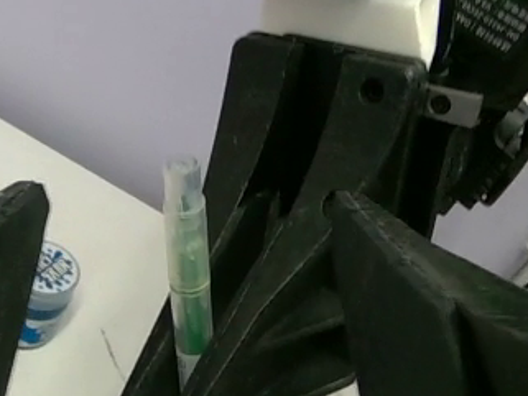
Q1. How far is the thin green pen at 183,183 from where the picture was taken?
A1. 14.2 cm

